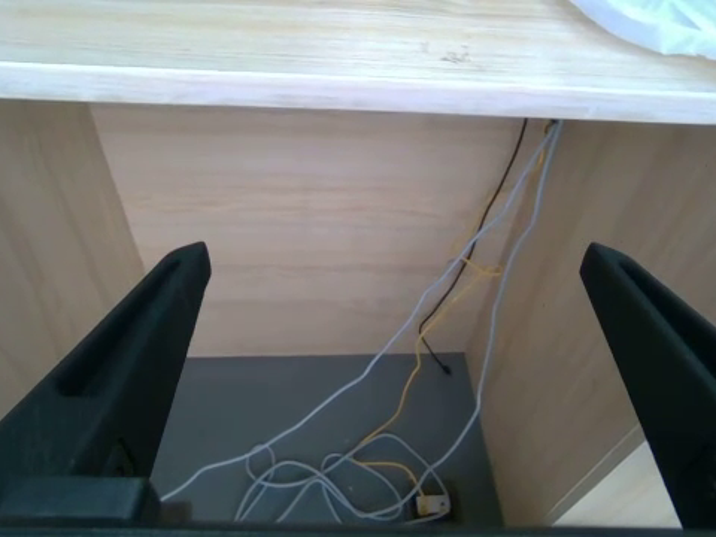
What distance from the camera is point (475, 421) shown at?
116.6cm

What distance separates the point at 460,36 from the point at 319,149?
0.563 m

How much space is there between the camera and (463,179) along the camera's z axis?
910mm

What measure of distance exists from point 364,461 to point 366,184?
0.603 m

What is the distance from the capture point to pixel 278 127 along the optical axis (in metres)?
0.815

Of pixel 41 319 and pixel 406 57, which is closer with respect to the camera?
pixel 406 57

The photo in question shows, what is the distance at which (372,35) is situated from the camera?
0.971 ft

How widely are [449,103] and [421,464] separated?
98.6 cm

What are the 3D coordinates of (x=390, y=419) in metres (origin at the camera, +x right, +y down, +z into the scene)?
(0.075, 0.353, 1.151)

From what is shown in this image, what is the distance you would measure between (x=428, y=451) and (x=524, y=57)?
98.6 cm

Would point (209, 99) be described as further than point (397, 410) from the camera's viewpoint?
No

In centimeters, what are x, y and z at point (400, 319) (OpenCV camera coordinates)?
(10.1, 12.5, 118.2)

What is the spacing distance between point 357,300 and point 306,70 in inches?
34.97

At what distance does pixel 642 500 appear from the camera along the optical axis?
76.9 cm

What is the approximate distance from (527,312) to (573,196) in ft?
0.824

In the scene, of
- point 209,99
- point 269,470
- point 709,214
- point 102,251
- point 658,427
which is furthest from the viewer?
point 269,470

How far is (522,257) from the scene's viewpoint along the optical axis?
94.4 centimetres

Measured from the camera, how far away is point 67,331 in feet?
2.298

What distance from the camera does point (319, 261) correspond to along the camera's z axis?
103.3 centimetres

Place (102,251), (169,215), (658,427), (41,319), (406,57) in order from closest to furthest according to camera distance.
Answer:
1. (658,427)
2. (406,57)
3. (41,319)
4. (102,251)
5. (169,215)

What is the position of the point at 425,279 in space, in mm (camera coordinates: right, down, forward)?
(148, 28, 1092)

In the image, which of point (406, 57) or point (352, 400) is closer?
point (406, 57)

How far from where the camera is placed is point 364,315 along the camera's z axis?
3.818ft
